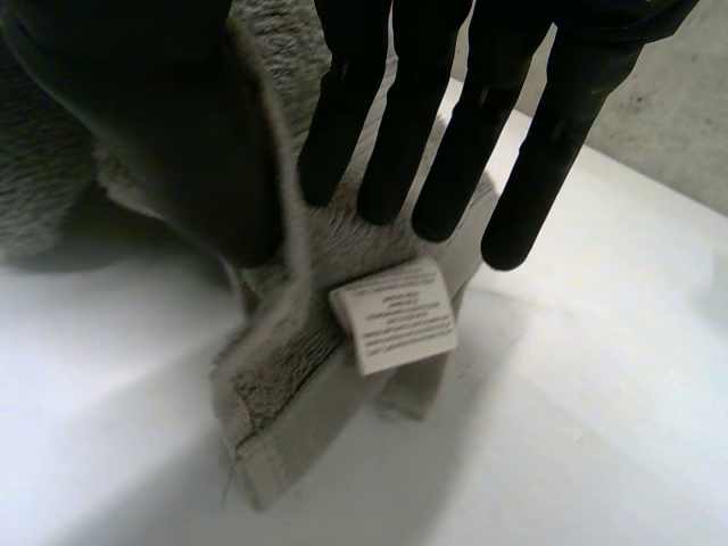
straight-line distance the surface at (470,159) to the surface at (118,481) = 13 cm.
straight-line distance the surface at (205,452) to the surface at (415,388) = 7 cm.
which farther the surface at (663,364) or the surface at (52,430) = The surface at (663,364).
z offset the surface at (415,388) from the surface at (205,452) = 3 cm.
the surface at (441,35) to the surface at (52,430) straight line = 15 cm.
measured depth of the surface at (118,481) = 12 cm.
